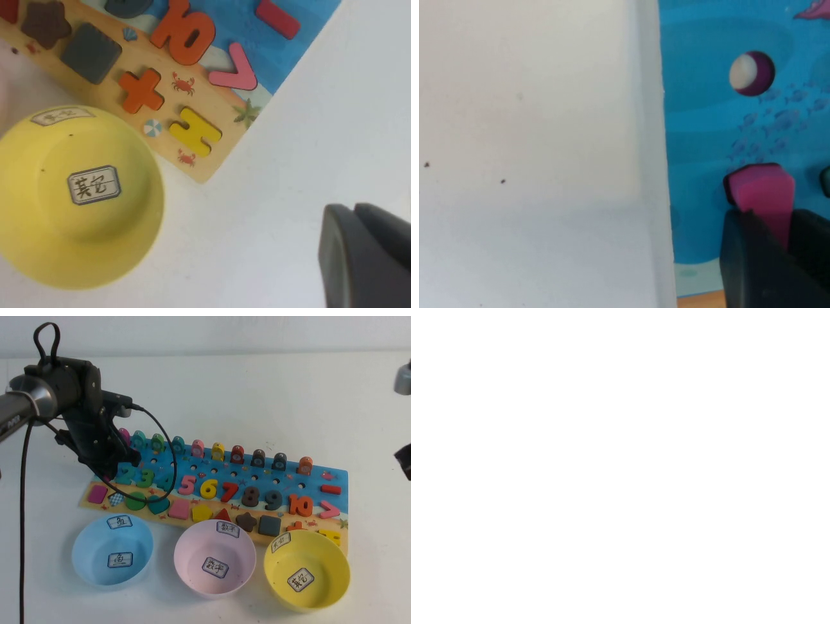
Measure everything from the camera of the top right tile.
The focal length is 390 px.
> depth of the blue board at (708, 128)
Depth: 110 millimeters.
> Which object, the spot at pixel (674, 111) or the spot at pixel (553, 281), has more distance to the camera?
It would be the spot at pixel (553, 281).
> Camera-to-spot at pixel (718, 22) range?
104 millimeters, roughly.
